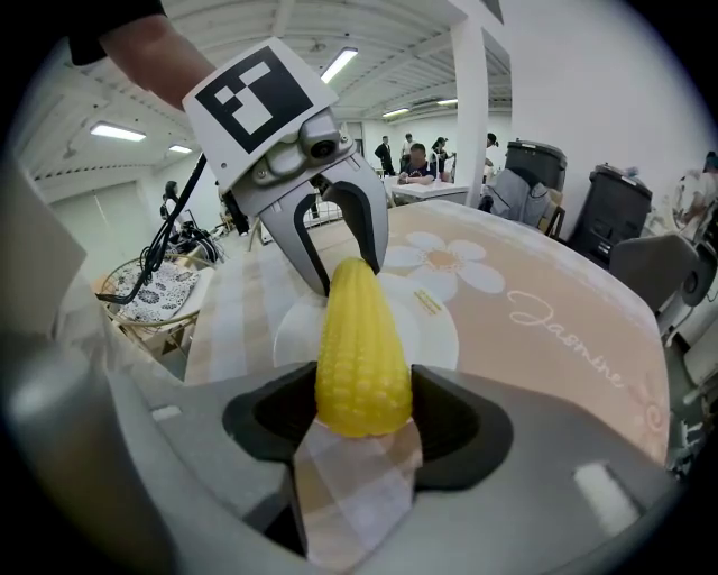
### Figure out whether the spot at <370, 136> or the spot at <393, 244> is nearer the camera.
spot at <393, 244>

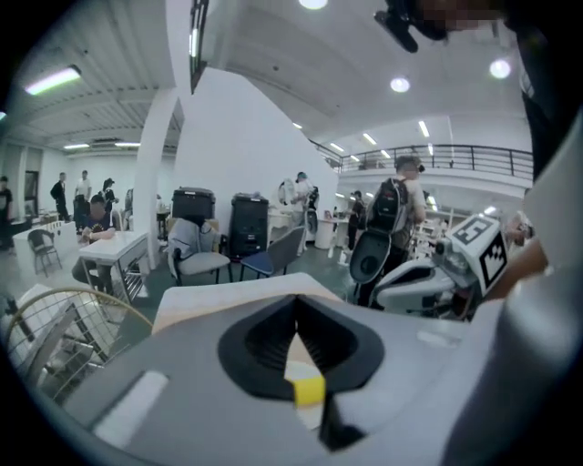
### Figure out whether the spot at <219, 302> or the spot at <171, 238> is nearer the camera.
spot at <219, 302>

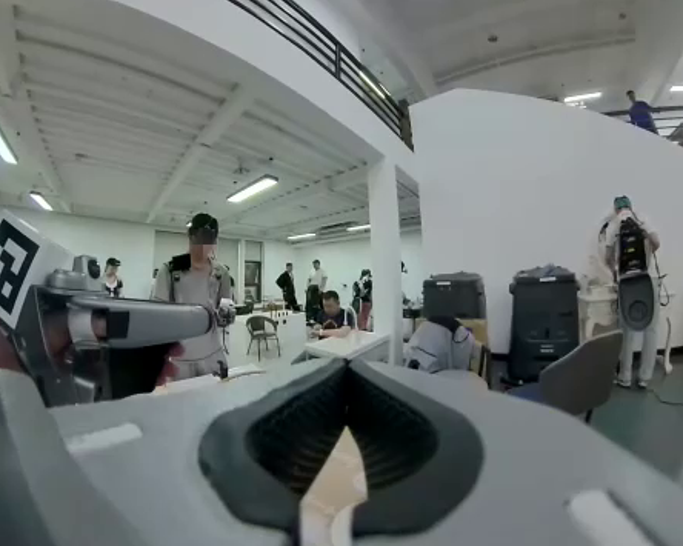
### Figure out whether the spot at <359, 226> or the spot at <437, 269> is nearer the camera.
spot at <437, 269>

